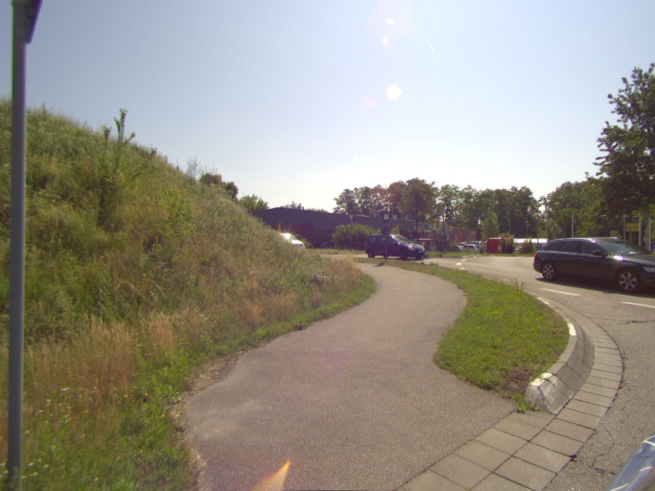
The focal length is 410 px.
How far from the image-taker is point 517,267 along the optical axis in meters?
18.8

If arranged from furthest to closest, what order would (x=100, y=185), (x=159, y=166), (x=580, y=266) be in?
(x=159, y=166) → (x=580, y=266) → (x=100, y=185)

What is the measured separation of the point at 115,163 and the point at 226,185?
56537mm

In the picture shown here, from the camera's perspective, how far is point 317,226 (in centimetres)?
6645

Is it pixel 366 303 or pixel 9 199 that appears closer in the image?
pixel 9 199

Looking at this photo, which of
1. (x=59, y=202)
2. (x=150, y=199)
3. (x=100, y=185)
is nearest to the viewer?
(x=59, y=202)

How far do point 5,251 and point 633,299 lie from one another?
1308 centimetres

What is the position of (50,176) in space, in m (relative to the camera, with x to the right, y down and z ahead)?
(-5.72, -1.38, 8.43)

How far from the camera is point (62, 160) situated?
9677 millimetres

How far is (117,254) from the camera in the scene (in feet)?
24.2

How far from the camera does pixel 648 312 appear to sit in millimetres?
8169

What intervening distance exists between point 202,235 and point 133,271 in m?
3.21

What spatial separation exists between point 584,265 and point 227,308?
11.1 metres

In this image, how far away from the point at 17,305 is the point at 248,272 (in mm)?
4654

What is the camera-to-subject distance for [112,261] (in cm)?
721

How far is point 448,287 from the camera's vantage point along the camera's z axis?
1180 centimetres

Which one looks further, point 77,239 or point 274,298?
point 274,298

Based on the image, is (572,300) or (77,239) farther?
(572,300)

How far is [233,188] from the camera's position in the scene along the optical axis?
6579 centimetres

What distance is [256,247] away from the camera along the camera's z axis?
37.7 feet

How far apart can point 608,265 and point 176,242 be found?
1195 cm

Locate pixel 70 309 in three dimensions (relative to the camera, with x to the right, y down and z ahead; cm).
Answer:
(-385, 93, 613)

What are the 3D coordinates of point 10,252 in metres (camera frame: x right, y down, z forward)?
(-5.05, 0.11, 6.52)
